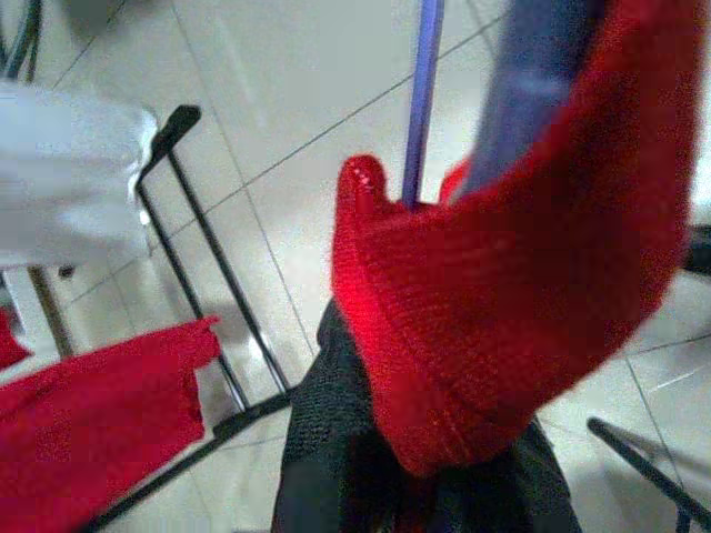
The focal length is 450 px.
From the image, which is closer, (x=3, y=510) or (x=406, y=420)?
(x=406, y=420)

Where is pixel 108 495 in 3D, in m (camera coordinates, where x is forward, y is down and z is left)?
(0.708, 0.359, 0.401)

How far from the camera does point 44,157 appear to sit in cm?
79.8

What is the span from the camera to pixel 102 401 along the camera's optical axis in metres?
0.653

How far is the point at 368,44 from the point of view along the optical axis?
747 mm

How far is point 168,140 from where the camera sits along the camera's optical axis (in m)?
0.948

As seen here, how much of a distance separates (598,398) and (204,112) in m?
0.881

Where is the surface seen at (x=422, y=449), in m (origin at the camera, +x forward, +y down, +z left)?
(0.057, 0.023, -0.008)

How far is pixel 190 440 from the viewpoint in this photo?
2.760 ft

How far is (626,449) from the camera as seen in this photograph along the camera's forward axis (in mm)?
603

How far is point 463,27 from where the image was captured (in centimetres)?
68.2

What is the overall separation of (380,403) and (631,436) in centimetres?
78.2

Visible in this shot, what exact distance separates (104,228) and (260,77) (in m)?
0.432

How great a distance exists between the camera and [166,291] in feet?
3.406

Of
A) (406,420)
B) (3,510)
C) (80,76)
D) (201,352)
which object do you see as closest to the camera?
(406,420)

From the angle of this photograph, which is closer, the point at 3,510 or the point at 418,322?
the point at 418,322

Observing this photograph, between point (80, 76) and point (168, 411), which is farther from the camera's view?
point (80, 76)

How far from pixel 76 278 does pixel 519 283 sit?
1355 mm

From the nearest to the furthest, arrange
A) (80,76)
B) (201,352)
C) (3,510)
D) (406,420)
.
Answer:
(406,420) → (3,510) → (201,352) → (80,76)

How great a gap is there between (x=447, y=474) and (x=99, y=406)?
73.7 cm

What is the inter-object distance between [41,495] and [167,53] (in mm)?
819

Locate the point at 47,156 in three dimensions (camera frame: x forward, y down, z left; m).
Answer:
(0.801, -0.204, 0.566)

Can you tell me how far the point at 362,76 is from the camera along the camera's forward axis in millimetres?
762
